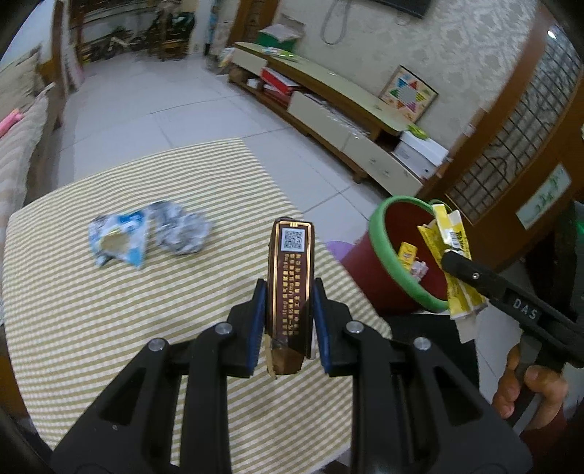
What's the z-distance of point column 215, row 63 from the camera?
Depth: 180.5 cm.
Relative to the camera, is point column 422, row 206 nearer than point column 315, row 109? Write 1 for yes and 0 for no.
1
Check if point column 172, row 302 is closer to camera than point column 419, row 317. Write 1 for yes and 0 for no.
1
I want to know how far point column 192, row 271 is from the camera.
It's about 24.8 cm away.
